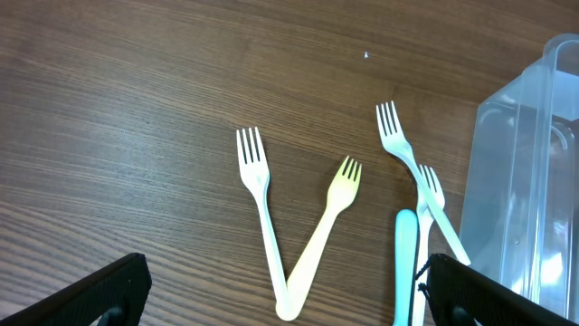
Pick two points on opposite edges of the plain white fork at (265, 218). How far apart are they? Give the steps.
Physical size: about 16.5 cm
Endpoints: (244, 130), (287, 308)
Size in the image = sqrt((287 - 244)^2 + (308 - 130)^2) = 183 px
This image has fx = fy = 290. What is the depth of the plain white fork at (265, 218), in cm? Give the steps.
Distance = focal length * physical size / size in the image = 290 * 16.5 / 183 = 26.1 cm
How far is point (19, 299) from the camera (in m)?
0.232
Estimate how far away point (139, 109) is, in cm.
27.9
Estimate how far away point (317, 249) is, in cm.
26.5
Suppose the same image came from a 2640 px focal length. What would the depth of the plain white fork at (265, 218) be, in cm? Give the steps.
Distance = focal length * physical size / size in the image = 2640 * 16.5 / 183 = 238.0 cm
